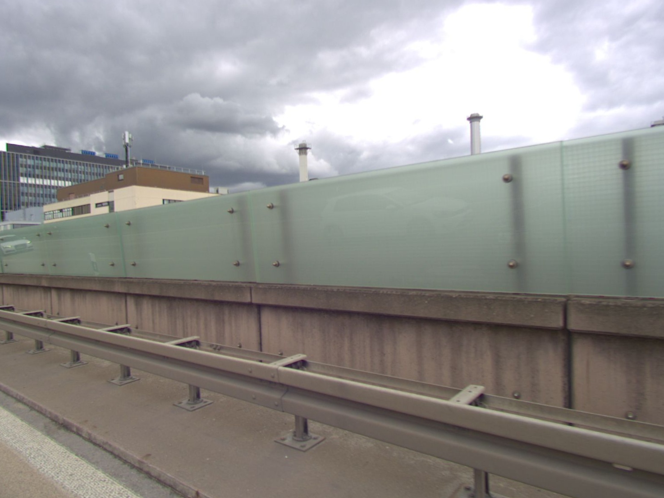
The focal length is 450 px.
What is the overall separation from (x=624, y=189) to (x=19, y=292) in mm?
11223

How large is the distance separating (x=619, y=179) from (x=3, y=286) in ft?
40.3

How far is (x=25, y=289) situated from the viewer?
369 inches

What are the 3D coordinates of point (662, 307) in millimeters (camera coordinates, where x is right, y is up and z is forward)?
(1911, -334, 2800)

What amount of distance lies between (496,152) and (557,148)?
39cm

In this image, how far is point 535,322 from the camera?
3.21 metres

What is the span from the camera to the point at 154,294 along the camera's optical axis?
6.07 meters

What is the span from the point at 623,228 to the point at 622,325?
0.62 meters

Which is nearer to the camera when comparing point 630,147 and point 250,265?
point 630,147

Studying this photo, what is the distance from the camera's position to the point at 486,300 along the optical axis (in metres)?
3.38

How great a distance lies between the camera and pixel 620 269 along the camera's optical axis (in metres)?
3.12

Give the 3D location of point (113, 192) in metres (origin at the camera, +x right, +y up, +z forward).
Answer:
(-37.98, 9.55, 75.21)

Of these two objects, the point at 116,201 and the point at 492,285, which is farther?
the point at 116,201

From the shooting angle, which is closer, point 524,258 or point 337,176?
point 524,258

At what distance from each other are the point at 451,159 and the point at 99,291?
20.2ft

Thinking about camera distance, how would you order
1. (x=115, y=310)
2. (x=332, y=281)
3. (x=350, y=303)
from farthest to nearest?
(x=115, y=310) → (x=332, y=281) → (x=350, y=303)

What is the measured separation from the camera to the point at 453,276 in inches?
144

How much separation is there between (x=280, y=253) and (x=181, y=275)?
70.5 inches

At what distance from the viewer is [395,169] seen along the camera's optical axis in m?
3.84

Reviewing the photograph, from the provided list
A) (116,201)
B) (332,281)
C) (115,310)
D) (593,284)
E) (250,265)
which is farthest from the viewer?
(116,201)

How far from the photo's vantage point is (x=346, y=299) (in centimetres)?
411

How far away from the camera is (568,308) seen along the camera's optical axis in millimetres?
3078

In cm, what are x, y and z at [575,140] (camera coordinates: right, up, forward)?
(159, 70, 313)
